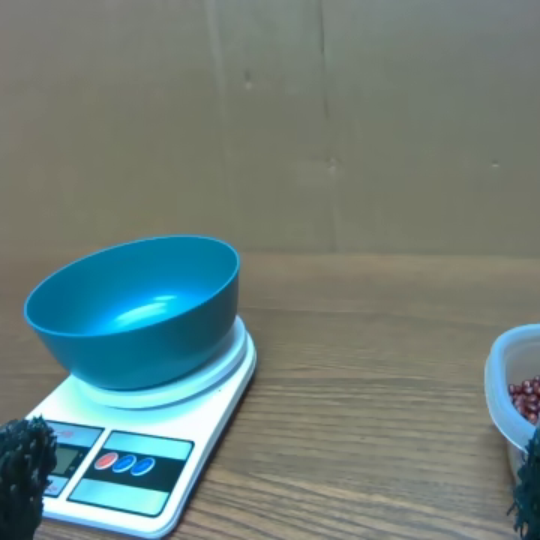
What would you say the width of the deep bright-blue round bowl at pixel [132, 312] is?

Around 14 cm across.

Let me check the distance from the deep bright-blue round bowl at pixel [132, 312] to the scale at pixel [138, 437].

That's roughly 14 cm.

What's the distance from my viewpoint to the scale at pixel [138, 437]?

Looks like 34 cm.

Give me the depth of the deep bright-blue round bowl at pixel [132, 312].

About 45 cm.

